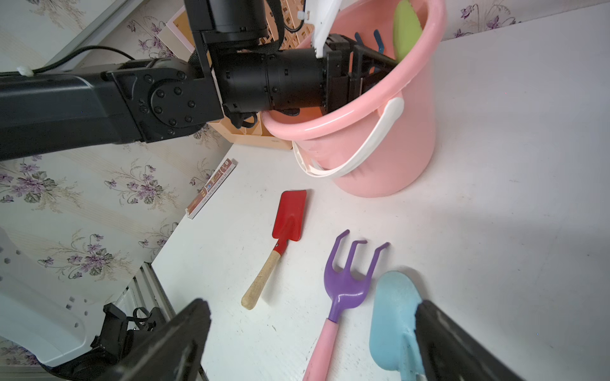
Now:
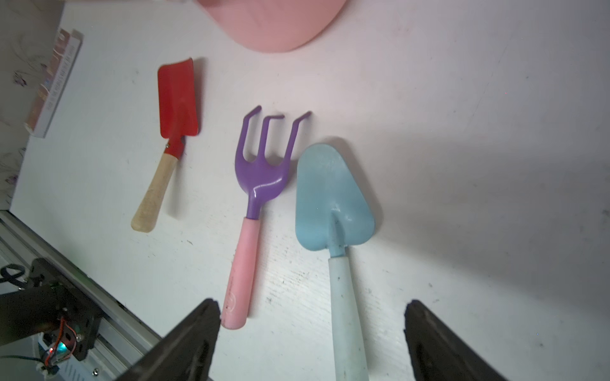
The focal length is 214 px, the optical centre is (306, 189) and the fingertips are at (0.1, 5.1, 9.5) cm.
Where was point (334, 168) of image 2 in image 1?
[408, 294]
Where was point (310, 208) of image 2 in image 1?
[384, 326]
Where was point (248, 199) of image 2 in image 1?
[332, 303]
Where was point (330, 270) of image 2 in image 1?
out of view
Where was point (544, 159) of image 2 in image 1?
out of view
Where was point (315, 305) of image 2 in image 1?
out of view
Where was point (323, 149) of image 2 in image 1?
[399, 277]
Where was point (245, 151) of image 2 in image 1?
[334, 262]
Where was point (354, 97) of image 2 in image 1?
[426, 239]
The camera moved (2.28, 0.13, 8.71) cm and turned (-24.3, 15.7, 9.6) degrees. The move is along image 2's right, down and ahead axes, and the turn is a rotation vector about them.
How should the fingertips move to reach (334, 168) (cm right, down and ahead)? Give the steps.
In image 1: (408, 294)
Lens distortion: small, but non-square pixels can throw off triangulation
Estimated depth ≈ 19.4 cm
Right of the camera = (x − centre x) × depth ÷ focal length = (334 − 306) × 19.4 ÷ 214 = 2.5 cm
Down from the camera = (y − centre y) × depth ÷ focal length = (168 − 189) × 19.4 ÷ 214 = -1.9 cm
From the fingertips = (right, down, depth) − fingertips = (2.5, -1.9, 19.4) − (0.1, 5.1, 9.5) = (2.4, -7.0, 9.9) cm
Is that point where the fingertips would close? no
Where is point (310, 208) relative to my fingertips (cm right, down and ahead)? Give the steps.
In image 1: (384, 326)
Lens distortion: small, but non-square pixels can throw off triangulation
Estimated depth ≈ 20.2 cm
Right of the camera = (x − centre x) × depth ÷ focal length = (310 − 306) × 20.2 ÷ 214 = 0.4 cm
Down from the camera = (y − centre y) × depth ÷ focal length = (208 − 189) × 20.2 ÷ 214 = 1.8 cm
From the fingertips = (right, down, depth) − fingertips = (0.4, 1.8, 20.2) − (0.1, 5.1, 9.5) = (0.3, -3.3, 10.7) cm
Is that point where the fingertips would close? no
